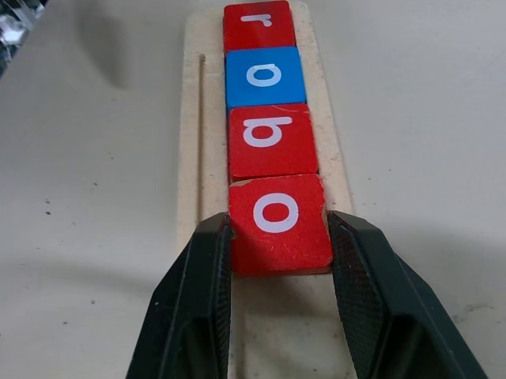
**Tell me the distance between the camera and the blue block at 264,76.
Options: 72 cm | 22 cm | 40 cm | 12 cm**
12 cm

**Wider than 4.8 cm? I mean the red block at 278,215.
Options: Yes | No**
No

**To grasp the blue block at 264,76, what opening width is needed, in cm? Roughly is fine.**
3 cm.

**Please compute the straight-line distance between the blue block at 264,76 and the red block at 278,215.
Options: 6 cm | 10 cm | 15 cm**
6 cm

